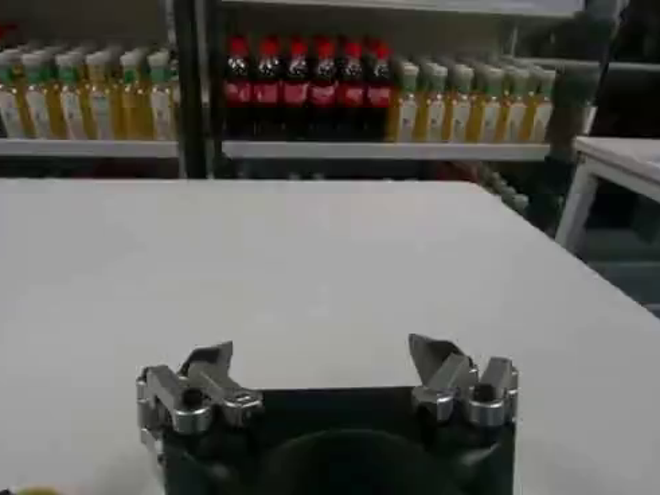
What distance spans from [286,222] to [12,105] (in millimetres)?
934

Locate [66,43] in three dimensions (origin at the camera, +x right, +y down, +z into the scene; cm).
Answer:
(-76.1, -58.7, 125.6)

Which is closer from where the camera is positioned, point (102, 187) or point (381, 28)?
point (102, 187)

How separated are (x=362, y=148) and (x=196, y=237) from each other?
29.84 inches

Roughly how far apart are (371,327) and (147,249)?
253 millimetres

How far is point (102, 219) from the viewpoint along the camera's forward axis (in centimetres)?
51.8

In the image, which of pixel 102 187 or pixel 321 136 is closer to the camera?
pixel 102 187

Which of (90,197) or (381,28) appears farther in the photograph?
(381,28)

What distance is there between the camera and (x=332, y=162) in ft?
4.496

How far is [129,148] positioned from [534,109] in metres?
1.057

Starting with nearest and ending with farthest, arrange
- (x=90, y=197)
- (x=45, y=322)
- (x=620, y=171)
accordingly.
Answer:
(x=45, y=322) < (x=90, y=197) < (x=620, y=171)

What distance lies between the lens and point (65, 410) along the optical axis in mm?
263

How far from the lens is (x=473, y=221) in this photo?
1.924 feet

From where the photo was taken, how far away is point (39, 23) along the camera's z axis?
1.247m

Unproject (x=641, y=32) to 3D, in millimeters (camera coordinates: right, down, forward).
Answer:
(1319, -906, 1936)

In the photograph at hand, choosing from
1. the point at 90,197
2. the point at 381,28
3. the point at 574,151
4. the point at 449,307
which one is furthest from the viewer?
the point at 381,28

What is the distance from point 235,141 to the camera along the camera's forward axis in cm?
111.8

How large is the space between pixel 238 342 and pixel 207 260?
137 millimetres

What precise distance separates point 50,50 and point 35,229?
0.853m

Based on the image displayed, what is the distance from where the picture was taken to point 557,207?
125.8 centimetres

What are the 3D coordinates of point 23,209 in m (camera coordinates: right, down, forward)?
(-0.378, -0.047, 0.531)

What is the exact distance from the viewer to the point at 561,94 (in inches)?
47.17

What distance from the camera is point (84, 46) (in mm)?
1142
